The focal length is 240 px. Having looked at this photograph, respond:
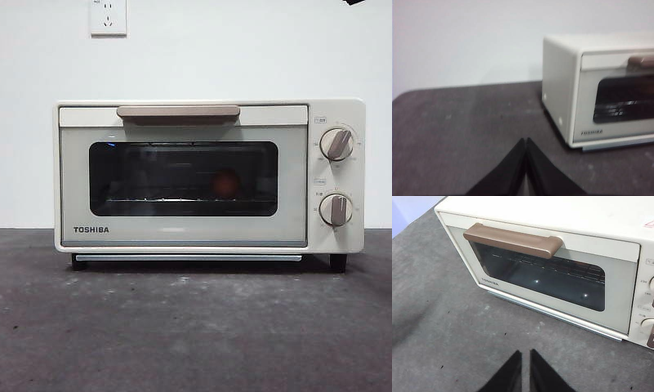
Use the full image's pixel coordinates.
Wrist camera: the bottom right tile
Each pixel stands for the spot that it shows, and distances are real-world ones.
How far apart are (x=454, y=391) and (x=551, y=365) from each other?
160mm

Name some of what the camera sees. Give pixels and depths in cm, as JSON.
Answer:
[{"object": "stiff beige handle", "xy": [512, 241], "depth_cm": 27.8}]

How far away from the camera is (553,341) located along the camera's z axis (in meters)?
0.400

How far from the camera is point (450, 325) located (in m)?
0.478

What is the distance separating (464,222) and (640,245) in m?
0.231

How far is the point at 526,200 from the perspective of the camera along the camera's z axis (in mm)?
309

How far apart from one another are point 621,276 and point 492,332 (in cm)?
25.9

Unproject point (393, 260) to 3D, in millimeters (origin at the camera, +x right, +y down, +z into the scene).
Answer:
(-370, -95, 696)

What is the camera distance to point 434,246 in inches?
27.37

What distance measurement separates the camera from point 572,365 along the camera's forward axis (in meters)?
0.365

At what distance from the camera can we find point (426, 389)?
1.297 feet

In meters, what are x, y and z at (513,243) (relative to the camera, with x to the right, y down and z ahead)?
(-0.011, -0.058, 0.275)

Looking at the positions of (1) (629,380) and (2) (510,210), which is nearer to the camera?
(2) (510,210)

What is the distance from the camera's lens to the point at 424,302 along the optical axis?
54.3cm

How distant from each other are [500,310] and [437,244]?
0.347 m

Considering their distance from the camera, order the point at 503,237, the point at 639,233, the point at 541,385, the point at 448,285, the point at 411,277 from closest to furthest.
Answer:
the point at 541,385, the point at 639,233, the point at 503,237, the point at 448,285, the point at 411,277

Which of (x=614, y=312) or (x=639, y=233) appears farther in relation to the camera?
(x=614, y=312)

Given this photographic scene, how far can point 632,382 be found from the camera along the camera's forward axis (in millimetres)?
329
